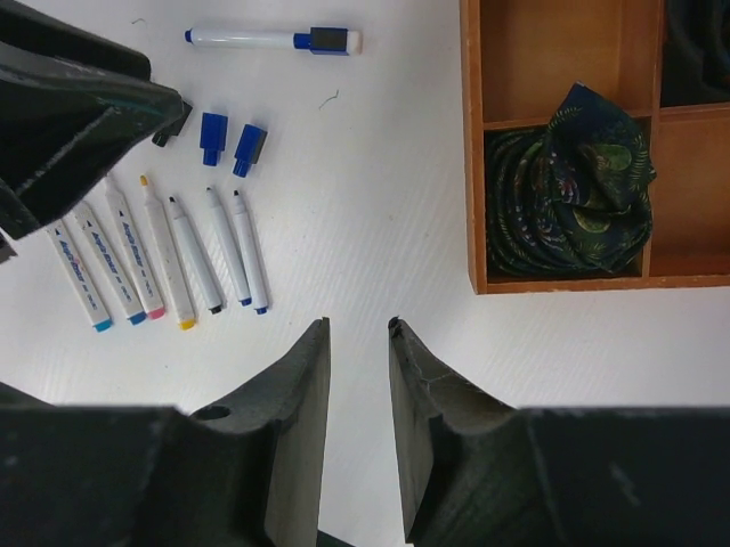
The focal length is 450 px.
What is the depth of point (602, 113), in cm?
18.2
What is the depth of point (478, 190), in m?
0.234
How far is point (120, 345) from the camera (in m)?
0.343
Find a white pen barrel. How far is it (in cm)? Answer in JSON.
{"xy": [203, 37], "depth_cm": 27.6}
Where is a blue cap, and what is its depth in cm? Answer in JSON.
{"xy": [252, 141], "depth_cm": 28.3}
